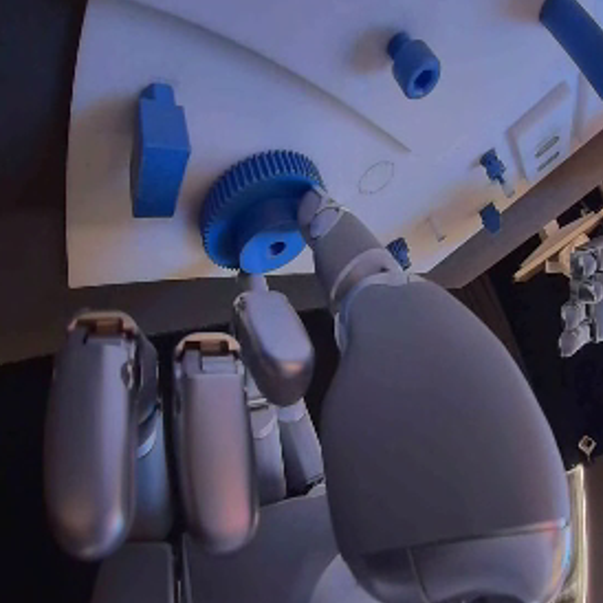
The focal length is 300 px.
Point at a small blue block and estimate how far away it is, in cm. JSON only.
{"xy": [163, 146], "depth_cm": 6.0}
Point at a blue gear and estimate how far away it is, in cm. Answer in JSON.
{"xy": [251, 212], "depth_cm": 12.0}
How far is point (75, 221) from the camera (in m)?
0.084
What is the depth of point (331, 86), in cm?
8.2
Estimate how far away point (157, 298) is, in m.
0.162
